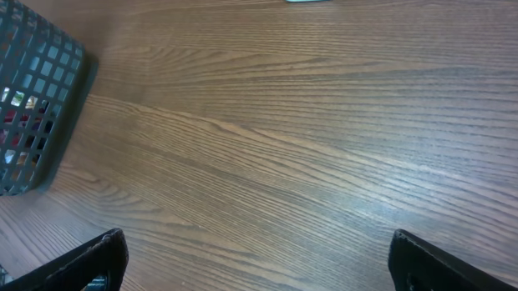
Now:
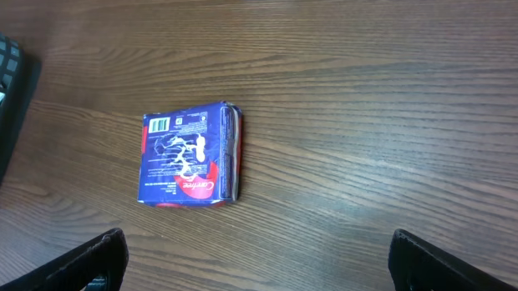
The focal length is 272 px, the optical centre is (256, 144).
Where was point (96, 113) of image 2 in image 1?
[143, 108]
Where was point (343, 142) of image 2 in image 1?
[384, 146]
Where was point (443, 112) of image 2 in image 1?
[494, 119]
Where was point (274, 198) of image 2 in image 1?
[311, 197]
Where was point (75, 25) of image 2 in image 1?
[128, 27]
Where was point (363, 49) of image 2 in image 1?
[409, 54]
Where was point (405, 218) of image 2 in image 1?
[448, 225]
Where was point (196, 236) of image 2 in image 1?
[233, 228]
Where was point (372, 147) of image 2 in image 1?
[414, 151]
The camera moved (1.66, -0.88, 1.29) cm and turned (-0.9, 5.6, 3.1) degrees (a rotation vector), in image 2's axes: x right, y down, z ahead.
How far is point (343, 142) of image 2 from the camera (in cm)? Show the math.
Match in image 1: (384, 146)
Lens distortion: small
Corrected for the turn = (384, 146) rotated by (0.9, -5.6, -3.1) degrees = (353, 136)
Parallax in x = 353 - 343 = 10 px
Pixels from centre = 353 - 256 = 97 px
Depth = (focal length · move right - pixels from centre · move ahead) / parallax = (272 · 1.66 - 97 · 1.29) / 10 = (451.52 - 125.13) / 10 = 326.39 / 10 = 32.6 cm
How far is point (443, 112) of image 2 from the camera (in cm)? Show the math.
Match in image 1: (494, 119)
Lens distortion: small
Corrected for the turn = (494, 119) rotated by (0.9, -5.6, -3.1) degrees = (449, 105)
Parallax in y = 105 - 112 = -7 px, too small to triangulate
Depth ≈ 28.7 cm
